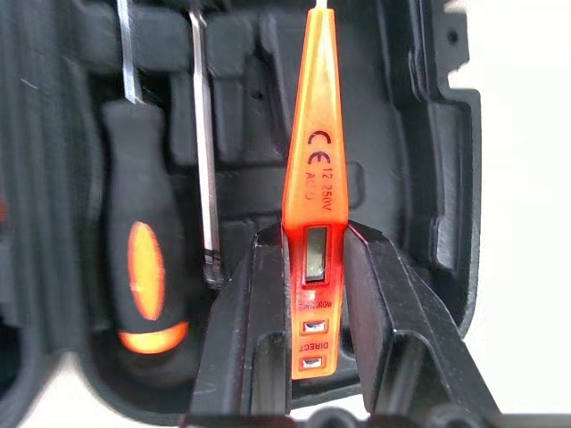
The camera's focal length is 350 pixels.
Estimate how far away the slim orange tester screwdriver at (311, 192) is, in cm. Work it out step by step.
Physical span ≈ 1.6 cm
Edge pixels: (283, 192), (348, 192)
Span in the image = 348 − 283 = 65 px
Distance = focal length × physical span / span in the image = 350 × 1.6 / 65 = 8.6 cm
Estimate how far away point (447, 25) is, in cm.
12.5
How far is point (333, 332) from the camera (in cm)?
10.1
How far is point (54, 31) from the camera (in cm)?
10.4
